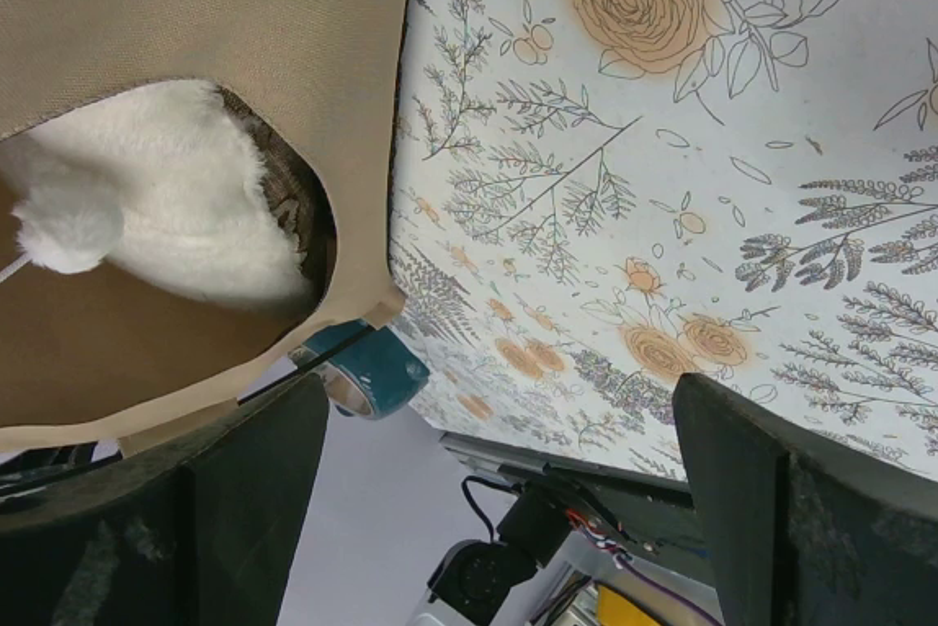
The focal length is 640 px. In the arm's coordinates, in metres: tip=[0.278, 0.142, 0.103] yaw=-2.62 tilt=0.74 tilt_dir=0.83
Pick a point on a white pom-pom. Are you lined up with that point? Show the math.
White pom-pom: pixel (69, 216)
Where the gripper would land, going straight down: (709, 153)
Offset right in the image ≈ -0.196 m
Offset up in the image ≈ -0.065 m
Image right, in the arm's axes = (cos(yaw), sin(yaw)) = (cos(-2.62), sin(-2.62)) = (-0.867, -0.498)
Image up, in the arm's axes = (-sin(yaw), cos(yaw)) = (0.498, -0.867)
Move = offset right × image right + offset up × image up = -0.196 × (-0.867, -0.498) + (-0.065) × (0.498, -0.867) = (0.138, 0.154) m
Target = tip + move = (0.278, 0.142) + (0.138, 0.154) = (0.416, 0.296) m
Length of the move = √(0.138² + 0.154²) = 0.207 m
Lined up (within 0.02 m)? 0.207 ≥ 0.02, so no
